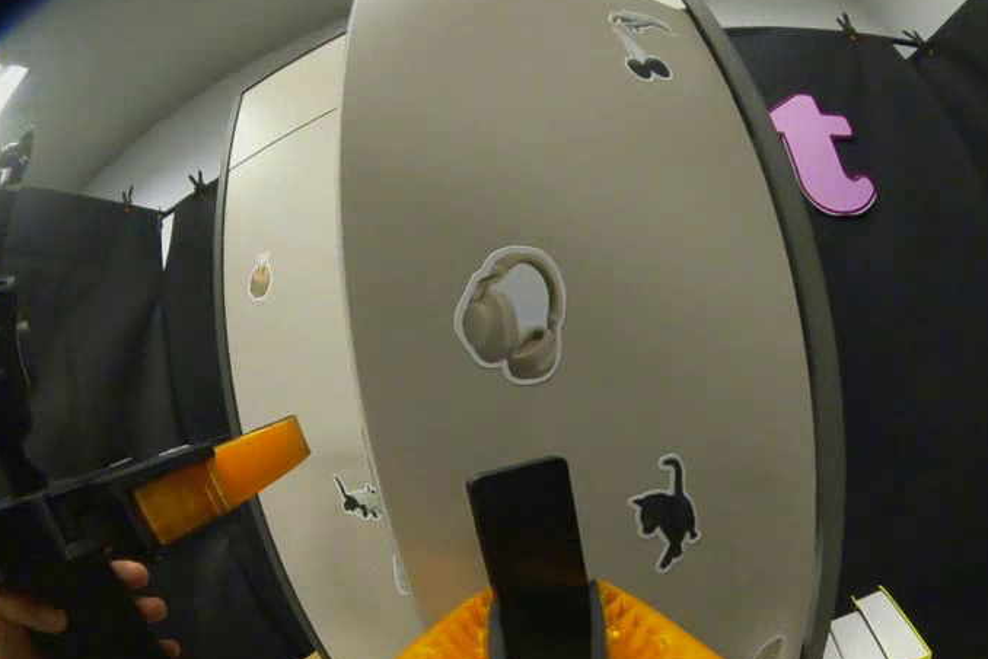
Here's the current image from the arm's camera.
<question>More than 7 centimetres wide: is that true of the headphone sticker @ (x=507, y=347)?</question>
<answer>No.</answer>
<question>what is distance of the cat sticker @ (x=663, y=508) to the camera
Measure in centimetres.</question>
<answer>Depth: 19.4 centimetres.</answer>
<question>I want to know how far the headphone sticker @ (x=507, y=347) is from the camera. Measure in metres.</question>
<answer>It's about 0.166 metres away.</answer>
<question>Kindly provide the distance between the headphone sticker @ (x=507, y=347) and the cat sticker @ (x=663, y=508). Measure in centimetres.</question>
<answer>~10.5 centimetres</answer>
